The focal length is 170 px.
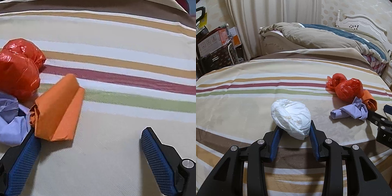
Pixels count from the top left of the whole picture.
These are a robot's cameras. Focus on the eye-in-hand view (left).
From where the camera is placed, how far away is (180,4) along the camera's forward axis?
1.088 feet

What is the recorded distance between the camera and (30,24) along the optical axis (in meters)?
0.206

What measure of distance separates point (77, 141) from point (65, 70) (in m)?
0.071

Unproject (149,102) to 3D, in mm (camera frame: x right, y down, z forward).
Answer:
(44, 4, 139)

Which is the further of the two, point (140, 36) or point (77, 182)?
point (140, 36)

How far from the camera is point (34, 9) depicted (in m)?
0.230

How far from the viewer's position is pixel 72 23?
0.204 metres

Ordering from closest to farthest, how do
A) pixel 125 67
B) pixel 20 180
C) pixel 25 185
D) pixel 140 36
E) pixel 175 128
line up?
pixel 20 180 < pixel 25 185 < pixel 175 128 < pixel 125 67 < pixel 140 36

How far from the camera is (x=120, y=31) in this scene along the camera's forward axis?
194mm

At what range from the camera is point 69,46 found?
0.583 feet

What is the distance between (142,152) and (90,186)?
44mm

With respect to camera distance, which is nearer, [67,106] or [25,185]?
[25,185]

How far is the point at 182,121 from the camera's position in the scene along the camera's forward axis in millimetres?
128

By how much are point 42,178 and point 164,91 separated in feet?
0.407

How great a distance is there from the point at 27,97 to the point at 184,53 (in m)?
0.176

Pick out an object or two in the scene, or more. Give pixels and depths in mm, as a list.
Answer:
- red bag [12, 75]: 118 mm

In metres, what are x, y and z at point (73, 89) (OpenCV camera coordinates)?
(-0.020, -0.007, 0.133)

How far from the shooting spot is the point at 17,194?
69mm
